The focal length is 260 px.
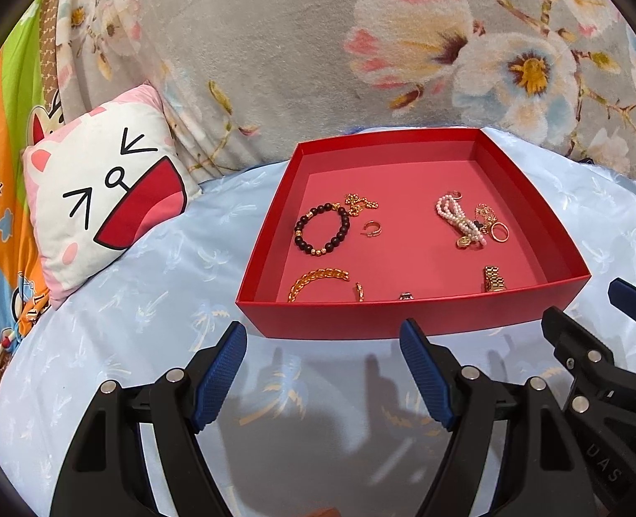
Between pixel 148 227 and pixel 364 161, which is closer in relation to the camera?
pixel 364 161

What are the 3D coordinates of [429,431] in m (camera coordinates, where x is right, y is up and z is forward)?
(0.061, -0.096, 0.107)

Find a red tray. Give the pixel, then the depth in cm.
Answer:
(408, 247), 21.3 cm

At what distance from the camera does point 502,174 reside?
21.4cm

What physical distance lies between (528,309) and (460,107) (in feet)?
0.98

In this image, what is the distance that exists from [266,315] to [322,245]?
0.10 metres

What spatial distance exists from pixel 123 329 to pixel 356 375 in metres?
0.24

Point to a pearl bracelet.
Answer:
(457, 218)

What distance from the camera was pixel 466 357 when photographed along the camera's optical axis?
0.442 ft

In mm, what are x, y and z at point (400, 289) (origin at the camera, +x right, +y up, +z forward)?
(63, -24, 187)

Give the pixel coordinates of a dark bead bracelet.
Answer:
(321,234)

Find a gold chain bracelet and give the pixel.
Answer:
[317,280]

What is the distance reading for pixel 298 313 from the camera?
14.7cm

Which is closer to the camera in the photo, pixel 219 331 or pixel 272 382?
pixel 272 382

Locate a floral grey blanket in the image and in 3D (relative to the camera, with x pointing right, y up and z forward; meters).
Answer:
(363, 67), at (0.060, 0.257, 0.271)

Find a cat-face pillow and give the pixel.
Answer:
[101, 200]

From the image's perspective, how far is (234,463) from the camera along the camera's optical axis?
10.9 centimetres

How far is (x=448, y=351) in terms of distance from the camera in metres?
0.08

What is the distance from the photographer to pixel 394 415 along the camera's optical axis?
4.75 inches

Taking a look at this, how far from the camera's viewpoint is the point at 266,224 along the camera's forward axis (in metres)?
0.20

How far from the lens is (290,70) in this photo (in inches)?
11.57

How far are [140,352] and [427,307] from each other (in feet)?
0.78
